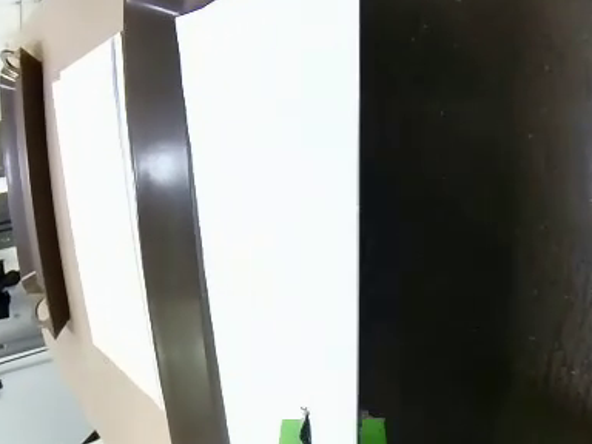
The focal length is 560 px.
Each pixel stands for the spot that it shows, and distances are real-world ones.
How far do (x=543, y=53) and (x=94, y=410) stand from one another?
0.738 metres

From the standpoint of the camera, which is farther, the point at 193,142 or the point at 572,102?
the point at 193,142

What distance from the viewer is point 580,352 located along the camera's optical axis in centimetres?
12.1

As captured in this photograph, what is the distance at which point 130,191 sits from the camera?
39.7 centimetres

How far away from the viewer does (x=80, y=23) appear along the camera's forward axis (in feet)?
1.507

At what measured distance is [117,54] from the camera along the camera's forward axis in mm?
379

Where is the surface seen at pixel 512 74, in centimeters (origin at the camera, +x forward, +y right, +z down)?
(12.8, 5.3, -3.8)

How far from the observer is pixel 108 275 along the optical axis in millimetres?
485

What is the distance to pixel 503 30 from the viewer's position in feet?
0.420

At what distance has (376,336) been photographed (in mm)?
187

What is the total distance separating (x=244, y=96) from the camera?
0.762ft

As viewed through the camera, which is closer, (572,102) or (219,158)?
(572,102)

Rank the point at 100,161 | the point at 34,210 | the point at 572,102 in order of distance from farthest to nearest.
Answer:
the point at 34,210 > the point at 100,161 > the point at 572,102

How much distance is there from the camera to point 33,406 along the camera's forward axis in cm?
426.1

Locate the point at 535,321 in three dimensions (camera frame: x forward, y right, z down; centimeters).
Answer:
(13.2, 6.2, 2.5)

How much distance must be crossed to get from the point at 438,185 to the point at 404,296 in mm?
39

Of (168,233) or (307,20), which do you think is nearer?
(307,20)

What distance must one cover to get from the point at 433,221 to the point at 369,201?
2.8 centimetres

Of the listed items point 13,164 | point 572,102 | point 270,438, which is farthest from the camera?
point 13,164

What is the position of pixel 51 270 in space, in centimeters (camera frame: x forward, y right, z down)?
(67.7, -31.9, 5.6)

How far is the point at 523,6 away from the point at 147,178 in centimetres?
21.8

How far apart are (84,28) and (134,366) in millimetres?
305

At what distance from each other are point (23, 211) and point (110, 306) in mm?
472
